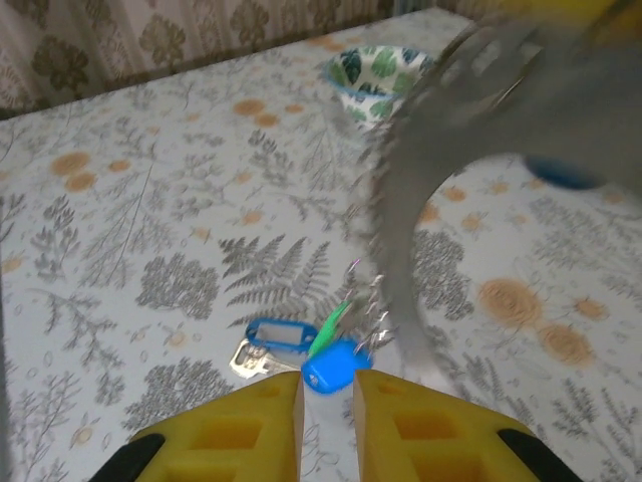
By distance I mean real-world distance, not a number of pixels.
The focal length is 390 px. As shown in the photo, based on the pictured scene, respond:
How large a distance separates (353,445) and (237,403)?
0.541 ft

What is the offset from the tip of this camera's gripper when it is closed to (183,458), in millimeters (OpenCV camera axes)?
(-22, -3, -36)

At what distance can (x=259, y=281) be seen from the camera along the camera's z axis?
0.292 meters

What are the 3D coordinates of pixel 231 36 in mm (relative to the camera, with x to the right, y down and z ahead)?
(-150, -329, 628)

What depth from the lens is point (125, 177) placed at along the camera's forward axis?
0.385 meters

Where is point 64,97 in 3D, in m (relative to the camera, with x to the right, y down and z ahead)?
(-0.372, -0.205, 0.556)

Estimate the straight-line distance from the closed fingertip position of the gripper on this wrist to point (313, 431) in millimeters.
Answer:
145

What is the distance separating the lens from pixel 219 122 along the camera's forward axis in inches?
17.72

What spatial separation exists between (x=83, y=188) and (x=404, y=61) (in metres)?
0.364

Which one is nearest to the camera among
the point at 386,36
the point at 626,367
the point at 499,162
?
the point at 626,367

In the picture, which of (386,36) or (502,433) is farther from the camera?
(386,36)

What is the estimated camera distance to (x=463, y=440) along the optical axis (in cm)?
6.1

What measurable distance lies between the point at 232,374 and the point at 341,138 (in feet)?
0.892

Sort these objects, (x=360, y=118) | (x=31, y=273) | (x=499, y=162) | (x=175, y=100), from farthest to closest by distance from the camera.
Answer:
(x=175, y=100) → (x=360, y=118) → (x=499, y=162) → (x=31, y=273)

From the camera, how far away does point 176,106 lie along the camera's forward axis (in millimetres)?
478

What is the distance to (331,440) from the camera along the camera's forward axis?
0.707 ft

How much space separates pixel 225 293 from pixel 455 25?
1.973 feet

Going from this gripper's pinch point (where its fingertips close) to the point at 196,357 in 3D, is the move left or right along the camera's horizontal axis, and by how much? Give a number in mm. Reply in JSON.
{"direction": "left", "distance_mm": 84}

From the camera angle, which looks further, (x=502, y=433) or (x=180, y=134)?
(x=180, y=134)

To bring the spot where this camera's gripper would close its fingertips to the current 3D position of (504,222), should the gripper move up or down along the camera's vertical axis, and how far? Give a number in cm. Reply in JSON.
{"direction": "up", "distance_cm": 5.1}

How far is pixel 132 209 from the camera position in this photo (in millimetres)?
351

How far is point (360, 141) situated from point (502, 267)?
0.198 meters

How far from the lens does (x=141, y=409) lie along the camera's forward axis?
230 millimetres

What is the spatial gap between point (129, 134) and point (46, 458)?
33.6 centimetres

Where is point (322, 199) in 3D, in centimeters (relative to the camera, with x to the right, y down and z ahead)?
(-0.1, -3.7, 35.3)

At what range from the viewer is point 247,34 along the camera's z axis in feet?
2.094

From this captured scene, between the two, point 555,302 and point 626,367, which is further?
point 555,302
